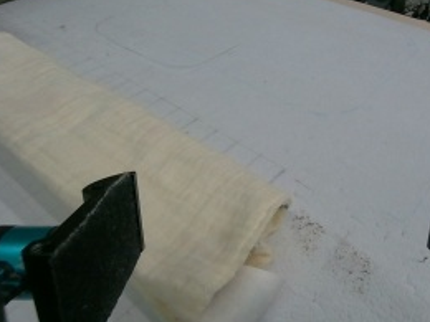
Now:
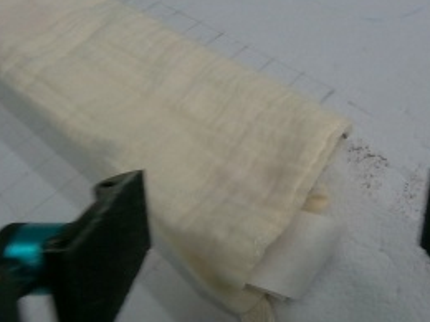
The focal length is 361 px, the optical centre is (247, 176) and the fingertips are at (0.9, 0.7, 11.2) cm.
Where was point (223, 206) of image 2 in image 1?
[184, 261]
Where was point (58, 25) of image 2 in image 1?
[62, 109]
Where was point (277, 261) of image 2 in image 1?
[225, 306]
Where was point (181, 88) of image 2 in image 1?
[157, 163]
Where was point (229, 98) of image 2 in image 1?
[194, 174]
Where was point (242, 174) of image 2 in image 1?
[201, 235]
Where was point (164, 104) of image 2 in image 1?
[143, 176]
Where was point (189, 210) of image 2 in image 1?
[157, 263]
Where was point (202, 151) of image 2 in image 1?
[171, 216]
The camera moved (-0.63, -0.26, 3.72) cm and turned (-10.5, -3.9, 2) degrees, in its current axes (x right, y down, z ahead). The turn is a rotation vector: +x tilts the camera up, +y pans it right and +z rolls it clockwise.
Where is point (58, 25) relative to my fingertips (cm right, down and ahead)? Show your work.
In image 1: (62, 109)
Lens distortion: small
Without the rotation = (62, 109) rotated by (10.5, 3.9, -2) degrees = (80, 47)
Disparity in x = 80 - 58 = 22 px
Pixels from centre = 80 - 247 = -167 px
Depth = (focal length * move right - pixels from centre * move ahead) / disparity = (361 * (-0.63) - (-167) * 3.72) / 22 = (-227.43 - (-621.24)) / 22 = 393.81 / 22 = 17.9 cm
Right of the camera: about -9.5 cm
Down from the camera: about -7.6 cm
From the fingertips = (right, down, depth) - fingertips = (-9.5, -7.6, 17.9) - (0.9, 0.7, 11.2) = (-10.4, -8.3, 6.7) cm
Between the fingers? no
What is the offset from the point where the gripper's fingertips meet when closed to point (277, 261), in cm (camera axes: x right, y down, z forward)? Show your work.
In image 1: (225, 306)
Lens distortion: small
Without the rotation = (225, 306) rotated by (10.5, 3.9, -2) degrees = (253, 235)
Disparity in y = 235 - 261 = -26 px
Pixels from centre = 235 - 176 = 59 px
Depth = (focal length * move down - pixels from centre * move ahead) / disparity = (361 * (-0.26) - 59 * 3.72) / (-26) = (-93.86 - 219.48) / (-26) = -313.34 / (-26) = 12.1 cm
Right of the camera = (x - centre x) * depth / focal length = (277 - 247) * 12.1 / 361 = 1.0 cm
Down from the camera = (y - centre y) * depth / focal length = (261 - 176) * 12.1 / 361 = 2.8 cm
From the fingertips = (right, down, depth) - fingertips = (1.0, 2.8, 12.1) - (0.9, 0.7, 11.2) = (0.1, 2.1, 0.9) cm
Between the fingers? no
